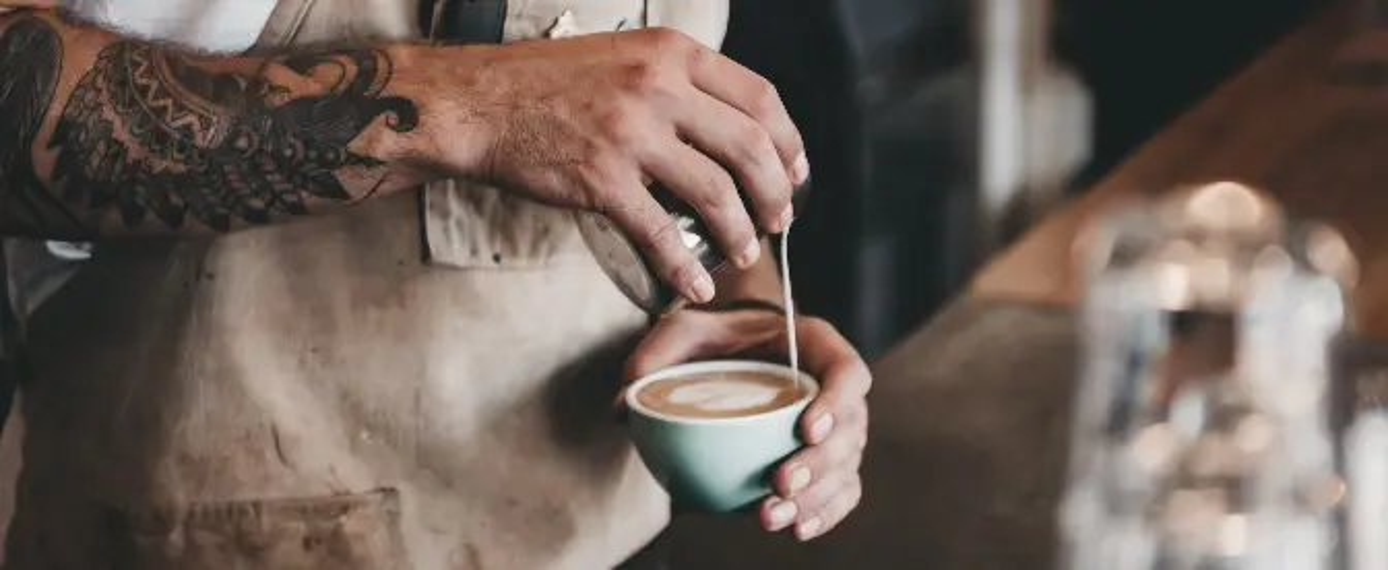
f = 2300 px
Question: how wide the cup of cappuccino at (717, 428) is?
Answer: approximately 3 in

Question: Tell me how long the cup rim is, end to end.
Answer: approximately 4 in

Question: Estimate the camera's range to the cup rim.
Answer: approximately 46 in

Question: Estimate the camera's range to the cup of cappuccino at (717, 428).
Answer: approximately 42 in

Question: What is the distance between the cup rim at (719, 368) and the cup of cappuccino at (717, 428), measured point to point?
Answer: approximately 5 in

